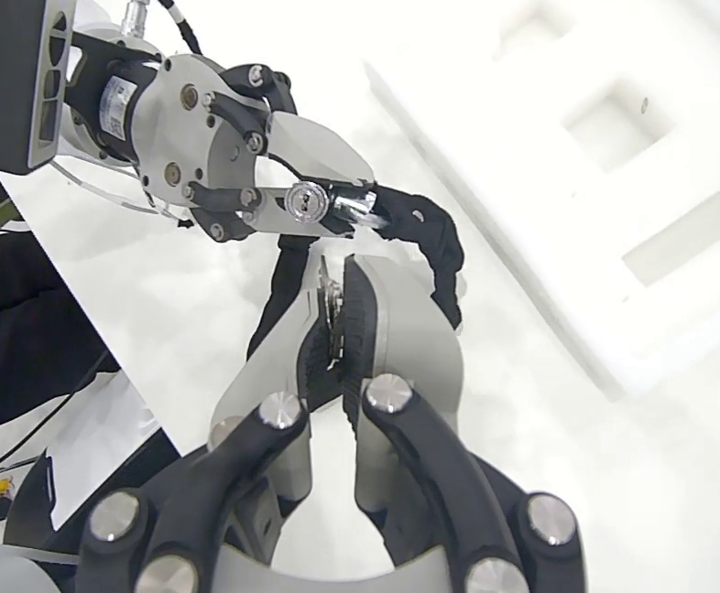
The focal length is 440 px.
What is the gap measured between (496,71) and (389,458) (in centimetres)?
30.4

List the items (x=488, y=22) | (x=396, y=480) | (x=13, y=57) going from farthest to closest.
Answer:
1. (x=488, y=22)
2. (x=13, y=57)
3. (x=396, y=480)

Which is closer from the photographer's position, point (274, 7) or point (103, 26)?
point (103, 26)

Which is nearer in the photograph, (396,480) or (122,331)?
(396,480)

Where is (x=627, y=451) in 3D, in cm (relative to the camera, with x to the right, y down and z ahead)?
(17.7, 10.4, 28.8)

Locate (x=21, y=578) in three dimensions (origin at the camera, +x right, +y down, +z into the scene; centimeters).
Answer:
(-29.8, 24.9, 35.9)

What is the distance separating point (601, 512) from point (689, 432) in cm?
7.8

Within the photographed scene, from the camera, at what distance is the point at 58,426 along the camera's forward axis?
0.696m

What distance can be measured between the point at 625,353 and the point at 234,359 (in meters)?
0.287

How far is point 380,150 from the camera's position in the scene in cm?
35.8

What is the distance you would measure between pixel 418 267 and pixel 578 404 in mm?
148

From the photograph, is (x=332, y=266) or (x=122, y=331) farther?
(x=122, y=331)

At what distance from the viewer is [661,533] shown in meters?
0.277

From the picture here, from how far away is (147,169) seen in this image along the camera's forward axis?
23.1 centimetres

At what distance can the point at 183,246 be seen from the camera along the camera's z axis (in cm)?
39.6

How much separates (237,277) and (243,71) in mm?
203

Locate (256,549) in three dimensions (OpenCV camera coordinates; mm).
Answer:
(-19, 47, 79)

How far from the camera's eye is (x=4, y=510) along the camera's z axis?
1.030 meters

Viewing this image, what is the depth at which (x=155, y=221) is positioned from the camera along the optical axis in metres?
0.407

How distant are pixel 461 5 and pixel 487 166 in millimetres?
128

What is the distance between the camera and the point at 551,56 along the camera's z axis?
0.968ft

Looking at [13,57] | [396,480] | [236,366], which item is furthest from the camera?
[236,366]

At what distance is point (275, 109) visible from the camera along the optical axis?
8.11 inches
